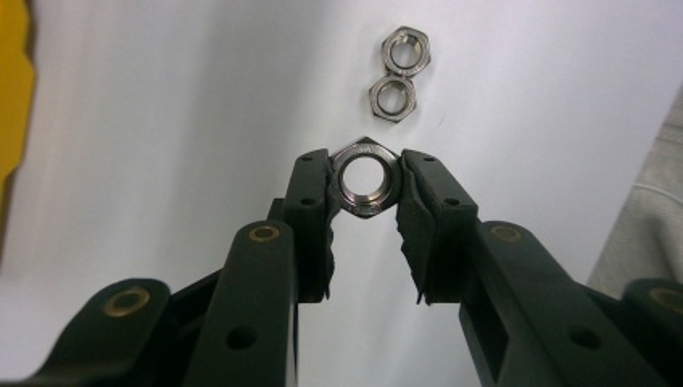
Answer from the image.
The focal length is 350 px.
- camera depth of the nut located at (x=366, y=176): 18.3 centimeters
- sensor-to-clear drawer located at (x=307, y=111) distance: not visible
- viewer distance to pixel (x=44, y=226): 19.4 centimeters
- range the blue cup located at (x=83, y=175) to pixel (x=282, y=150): no blue cup visible
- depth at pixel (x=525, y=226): 18.4 centimeters
